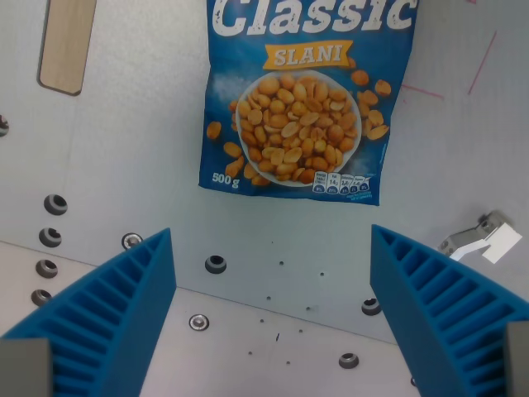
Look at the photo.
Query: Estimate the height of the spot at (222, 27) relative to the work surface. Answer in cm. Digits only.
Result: 1.6
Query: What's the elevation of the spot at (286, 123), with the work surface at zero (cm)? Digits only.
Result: 2.8
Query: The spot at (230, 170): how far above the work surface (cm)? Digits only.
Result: 2.2
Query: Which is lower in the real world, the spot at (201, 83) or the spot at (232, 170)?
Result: spot at (201, 83)
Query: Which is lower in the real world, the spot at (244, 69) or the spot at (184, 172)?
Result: spot at (184, 172)
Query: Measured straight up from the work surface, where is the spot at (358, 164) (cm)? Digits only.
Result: 2.8
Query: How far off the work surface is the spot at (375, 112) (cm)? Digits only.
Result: 3.2
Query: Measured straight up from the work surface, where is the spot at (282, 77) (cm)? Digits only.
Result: 2.5
